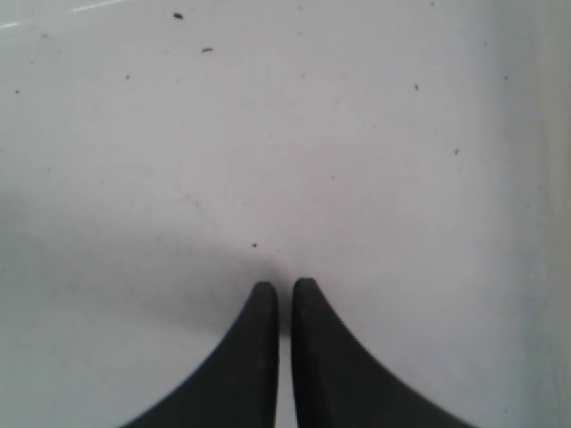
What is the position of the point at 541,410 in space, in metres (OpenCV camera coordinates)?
(0.071, 0.059, 0.122)

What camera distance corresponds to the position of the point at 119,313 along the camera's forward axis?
142mm

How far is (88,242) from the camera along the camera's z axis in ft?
0.467

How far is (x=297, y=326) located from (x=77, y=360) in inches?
3.47

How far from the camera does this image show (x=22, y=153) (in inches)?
5.71

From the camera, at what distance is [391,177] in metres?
0.126

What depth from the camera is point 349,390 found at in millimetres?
69

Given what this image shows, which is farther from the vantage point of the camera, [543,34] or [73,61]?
[73,61]

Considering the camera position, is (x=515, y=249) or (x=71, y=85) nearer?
(x=515, y=249)

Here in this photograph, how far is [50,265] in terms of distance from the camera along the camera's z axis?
145 mm

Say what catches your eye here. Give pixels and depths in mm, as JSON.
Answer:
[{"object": "bare tray floor", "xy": [285, 134], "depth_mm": 131}]

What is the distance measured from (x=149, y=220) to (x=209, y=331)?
39 mm

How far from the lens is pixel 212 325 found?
13.8cm

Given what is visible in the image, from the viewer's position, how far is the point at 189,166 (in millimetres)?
136

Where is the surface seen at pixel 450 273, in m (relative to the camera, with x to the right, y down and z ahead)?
(0.047, 0.022, 0.125)

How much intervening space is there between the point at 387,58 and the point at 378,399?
92 mm

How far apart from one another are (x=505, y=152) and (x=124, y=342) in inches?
5.02

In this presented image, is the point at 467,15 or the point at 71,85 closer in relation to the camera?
the point at 467,15
